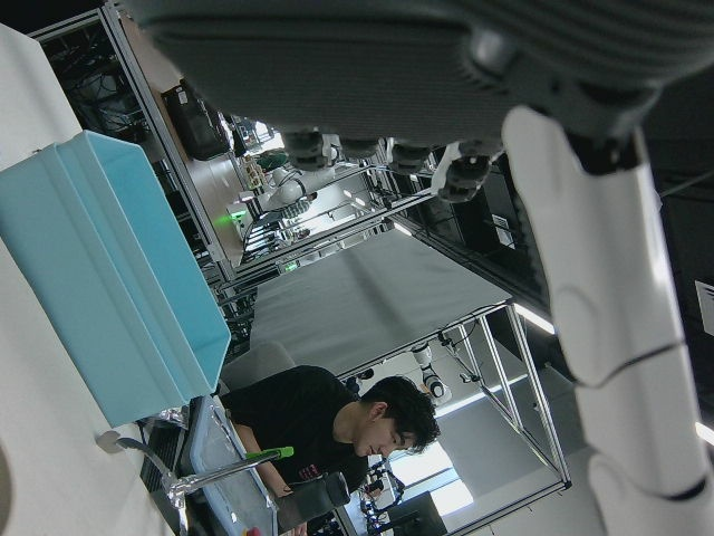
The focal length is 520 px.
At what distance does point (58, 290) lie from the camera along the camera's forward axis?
1.798ft

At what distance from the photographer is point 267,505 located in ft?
3.227

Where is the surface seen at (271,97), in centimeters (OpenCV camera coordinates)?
(-1.4, -2.8, 8.5)

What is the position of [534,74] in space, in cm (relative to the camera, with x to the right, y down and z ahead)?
(2.3, -2.6, 6.9)

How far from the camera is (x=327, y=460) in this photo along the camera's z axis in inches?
60.90

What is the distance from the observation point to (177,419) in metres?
0.834

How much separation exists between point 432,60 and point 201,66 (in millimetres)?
35

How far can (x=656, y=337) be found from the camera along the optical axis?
2.93 inches

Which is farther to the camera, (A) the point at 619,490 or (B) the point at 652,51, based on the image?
(A) the point at 619,490

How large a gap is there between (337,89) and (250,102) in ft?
0.051

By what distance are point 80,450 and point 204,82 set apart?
0.540 metres

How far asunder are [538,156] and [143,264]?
1.793 feet

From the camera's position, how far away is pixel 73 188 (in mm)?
531

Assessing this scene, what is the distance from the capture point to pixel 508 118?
7.8 cm

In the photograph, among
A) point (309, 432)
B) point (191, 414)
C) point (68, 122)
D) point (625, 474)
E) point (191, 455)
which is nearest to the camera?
point (625, 474)

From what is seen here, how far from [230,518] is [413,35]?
2.778 ft

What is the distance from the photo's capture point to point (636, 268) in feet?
0.238

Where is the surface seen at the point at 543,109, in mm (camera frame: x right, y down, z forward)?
(26, -22, 72)

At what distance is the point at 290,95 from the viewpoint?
3.32 inches

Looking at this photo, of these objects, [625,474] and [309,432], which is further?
[309,432]

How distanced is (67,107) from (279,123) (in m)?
1.204

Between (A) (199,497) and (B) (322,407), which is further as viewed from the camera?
(B) (322,407)

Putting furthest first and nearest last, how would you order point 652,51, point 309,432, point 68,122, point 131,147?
point 309,432 > point 68,122 > point 131,147 > point 652,51
